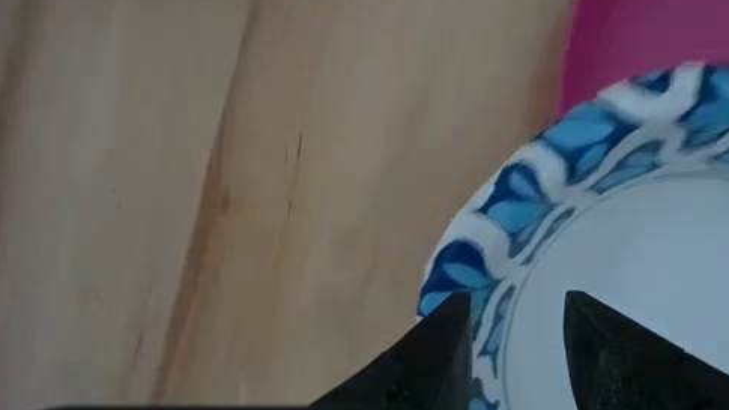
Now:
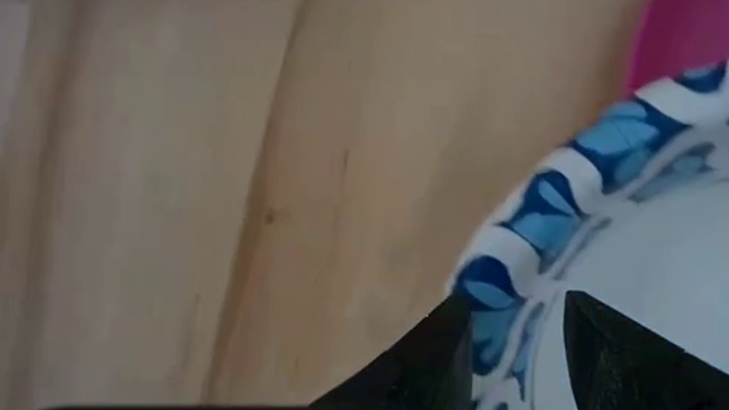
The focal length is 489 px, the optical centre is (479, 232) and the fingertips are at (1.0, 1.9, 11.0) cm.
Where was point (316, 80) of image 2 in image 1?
[269, 78]
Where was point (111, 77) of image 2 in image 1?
[62, 72]
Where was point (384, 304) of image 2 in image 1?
[337, 286]
